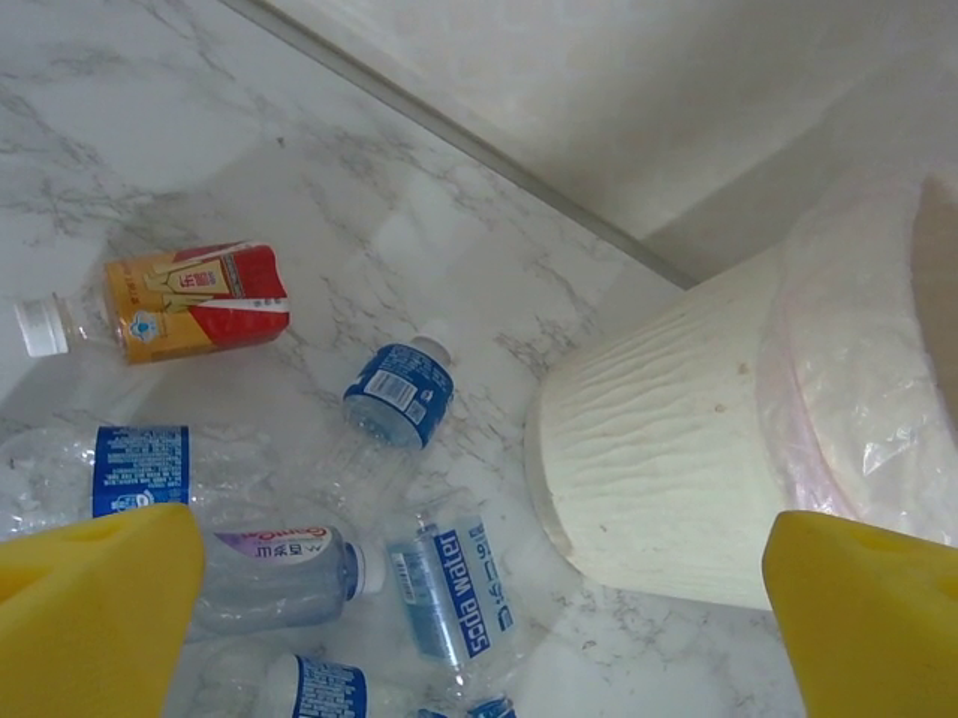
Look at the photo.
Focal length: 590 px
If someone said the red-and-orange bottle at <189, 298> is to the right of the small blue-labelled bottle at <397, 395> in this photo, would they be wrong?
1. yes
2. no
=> 1
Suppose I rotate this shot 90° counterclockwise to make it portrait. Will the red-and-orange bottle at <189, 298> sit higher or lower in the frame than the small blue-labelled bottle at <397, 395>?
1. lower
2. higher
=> 1
